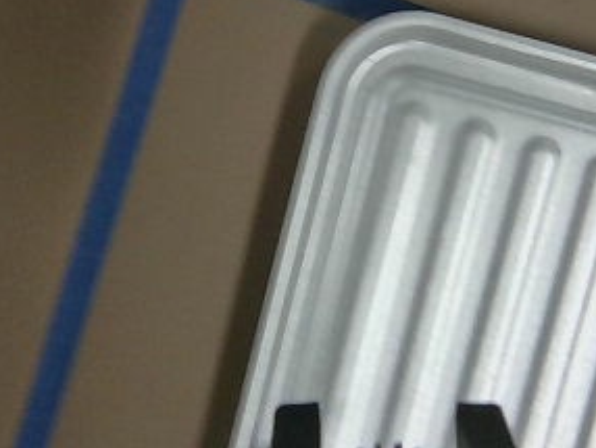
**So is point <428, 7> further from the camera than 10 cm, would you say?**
yes

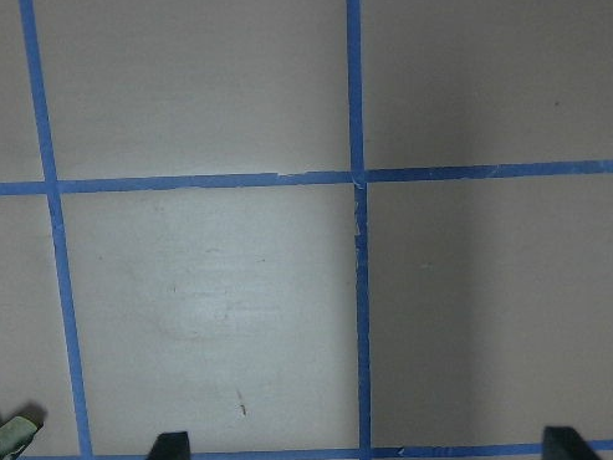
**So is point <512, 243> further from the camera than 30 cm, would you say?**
yes

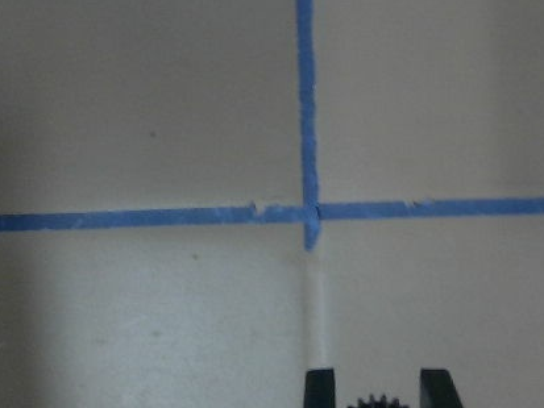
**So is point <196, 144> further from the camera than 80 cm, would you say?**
no

